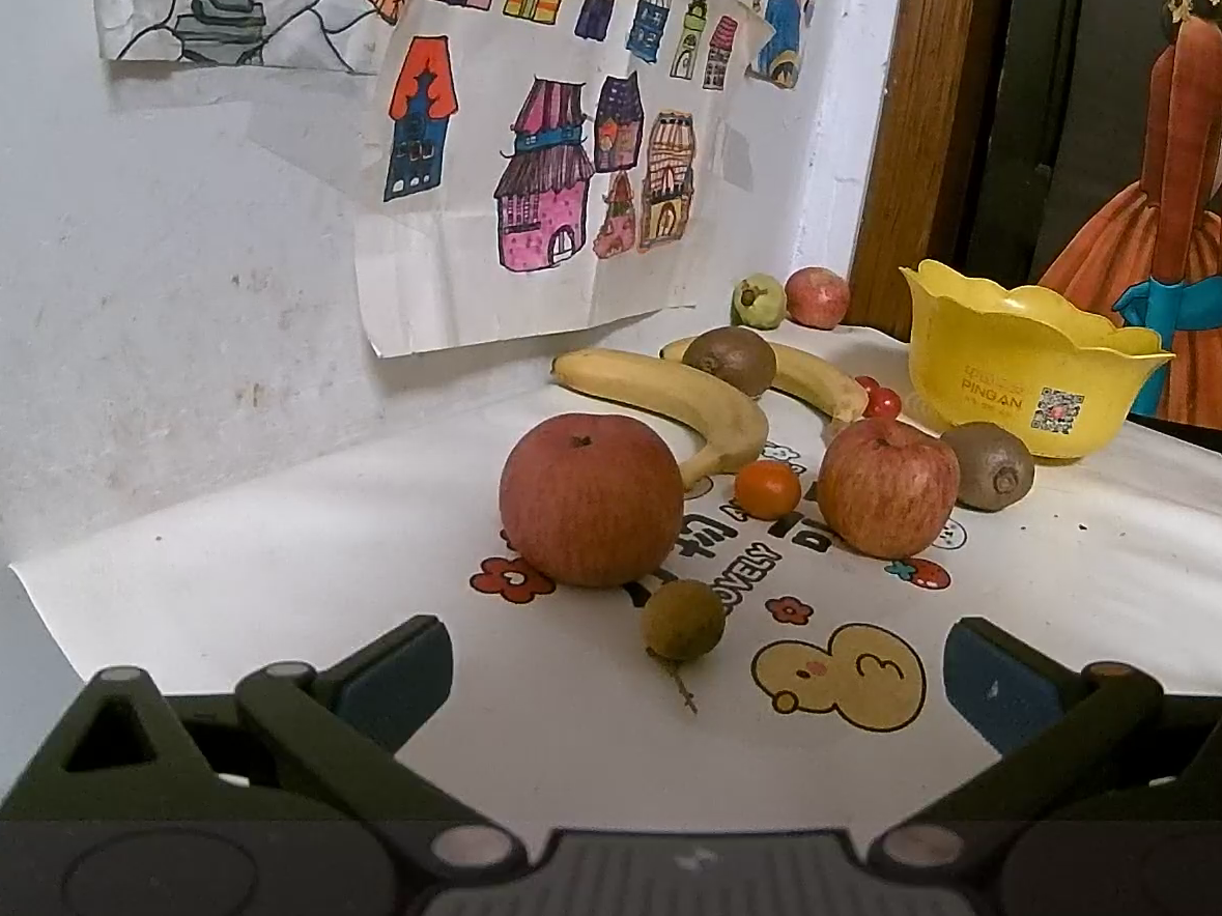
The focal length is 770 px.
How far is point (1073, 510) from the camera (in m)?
0.439
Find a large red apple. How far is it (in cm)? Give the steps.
Location: (590, 487)
Edge pixels: (499, 497), (681, 503)
Apparent span = √((681 - 499)² + (503 - 497)²) = 182 px
Actual span ≈ 6.7 cm
Depth = focal length × actual span / apparent span = 770 × 6.7 / 182 = 28.3 cm
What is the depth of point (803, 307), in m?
0.761
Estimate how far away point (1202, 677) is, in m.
0.283
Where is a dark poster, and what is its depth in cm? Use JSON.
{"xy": [1184, 211], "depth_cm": 95.2}
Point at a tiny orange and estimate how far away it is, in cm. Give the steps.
Location: (763, 487)
Edge pixels: (734, 489), (800, 489)
Apparent span = 800 - 734 = 66 px
Actual span ≈ 3.1 cm
Depth = focal length × actual span / apparent span = 770 × 3.1 / 66 = 36.2 cm
